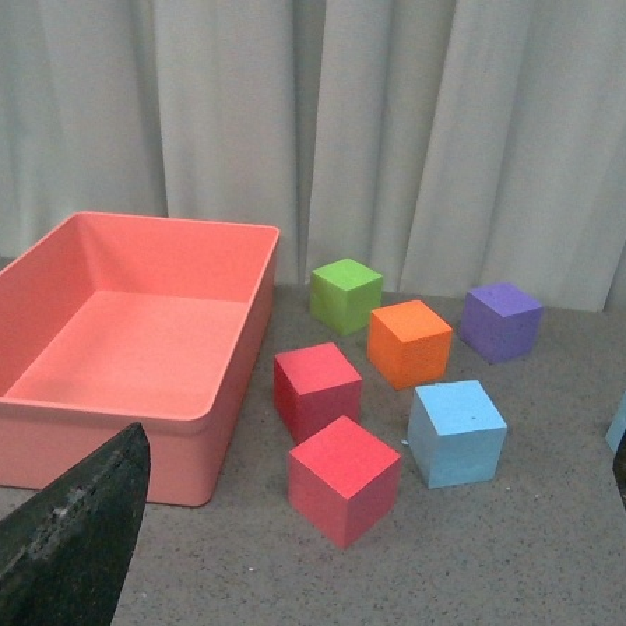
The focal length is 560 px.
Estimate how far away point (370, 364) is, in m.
0.597
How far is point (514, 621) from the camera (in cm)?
36.5
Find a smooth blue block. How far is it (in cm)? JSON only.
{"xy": [456, 425], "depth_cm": 43.3}
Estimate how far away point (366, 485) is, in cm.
38.3
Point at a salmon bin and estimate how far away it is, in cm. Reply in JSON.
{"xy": [126, 320], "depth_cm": 63.8}
